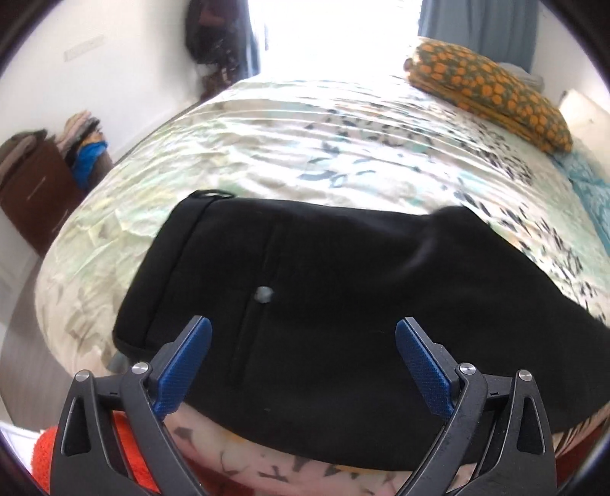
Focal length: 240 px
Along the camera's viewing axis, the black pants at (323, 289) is one hundred sixty millimetres out.
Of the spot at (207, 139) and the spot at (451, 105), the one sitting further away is the spot at (451, 105).
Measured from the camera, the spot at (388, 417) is one hundred eighteen millimetres away.
